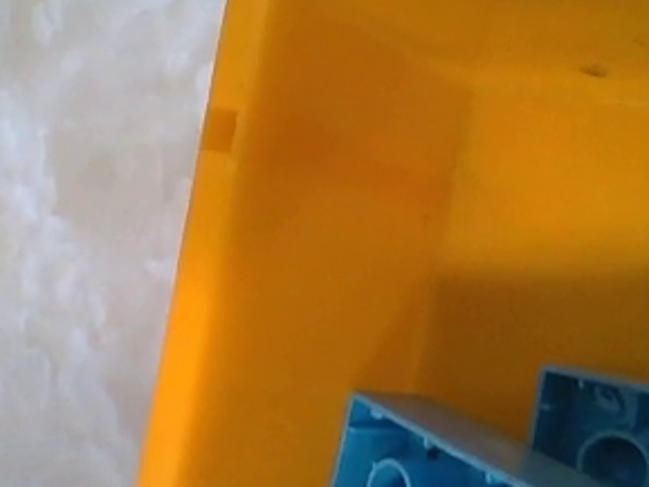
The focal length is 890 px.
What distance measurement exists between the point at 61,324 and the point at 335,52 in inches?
6.06

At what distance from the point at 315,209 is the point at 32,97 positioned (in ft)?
0.534

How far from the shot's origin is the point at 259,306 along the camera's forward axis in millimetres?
151

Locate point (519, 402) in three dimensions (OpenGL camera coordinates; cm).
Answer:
(4.1, -3.4, -19.1)

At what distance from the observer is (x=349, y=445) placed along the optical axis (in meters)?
0.178

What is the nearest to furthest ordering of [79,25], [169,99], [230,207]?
[230,207] < [169,99] < [79,25]

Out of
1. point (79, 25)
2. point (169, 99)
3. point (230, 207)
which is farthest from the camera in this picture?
point (79, 25)

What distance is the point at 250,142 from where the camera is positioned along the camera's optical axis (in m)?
0.142

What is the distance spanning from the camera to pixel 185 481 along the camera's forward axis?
14.4 centimetres

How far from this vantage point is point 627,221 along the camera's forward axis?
18.4cm

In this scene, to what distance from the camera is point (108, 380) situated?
25.8cm

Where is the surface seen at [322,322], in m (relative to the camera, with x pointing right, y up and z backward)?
(-0.001, -0.015, -0.169)

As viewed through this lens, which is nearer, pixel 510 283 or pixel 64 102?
pixel 510 283

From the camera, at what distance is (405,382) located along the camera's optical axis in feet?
0.664

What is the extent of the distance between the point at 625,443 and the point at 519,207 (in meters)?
0.056

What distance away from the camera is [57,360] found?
0.271 metres

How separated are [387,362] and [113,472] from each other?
10.6cm

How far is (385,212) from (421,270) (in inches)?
0.93

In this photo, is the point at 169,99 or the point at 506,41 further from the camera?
the point at 169,99

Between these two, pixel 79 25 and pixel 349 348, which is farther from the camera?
pixel 79 25

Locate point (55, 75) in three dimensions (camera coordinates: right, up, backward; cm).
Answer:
(-8.6, 5.4, -28.2)

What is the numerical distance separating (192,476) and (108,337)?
0.124 metres

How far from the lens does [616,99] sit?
0.611 feet
